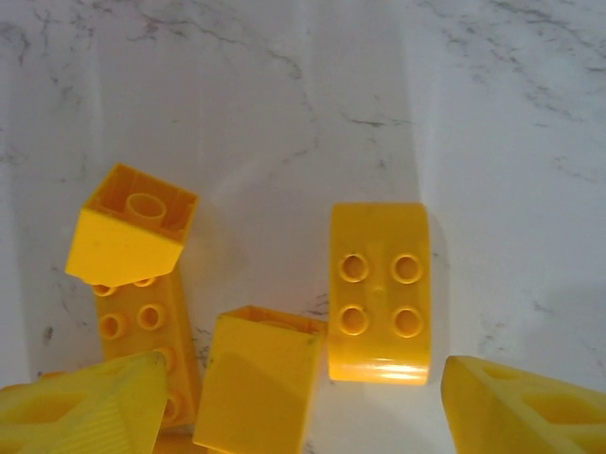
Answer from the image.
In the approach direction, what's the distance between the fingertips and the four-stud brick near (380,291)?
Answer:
28mm
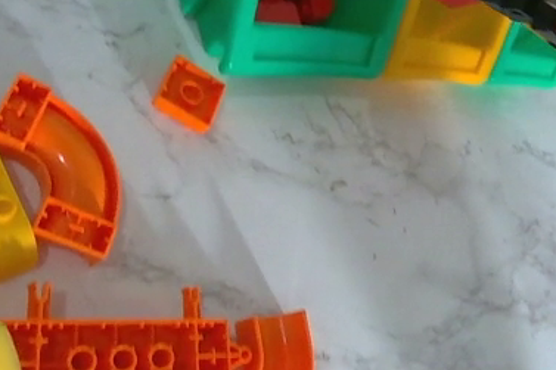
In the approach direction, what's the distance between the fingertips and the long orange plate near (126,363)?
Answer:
93mm
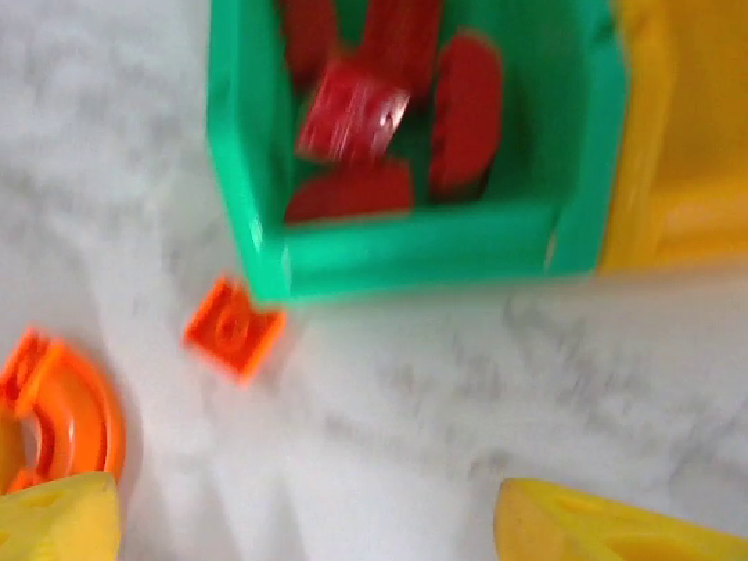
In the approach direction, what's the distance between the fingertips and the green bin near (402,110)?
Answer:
133mm
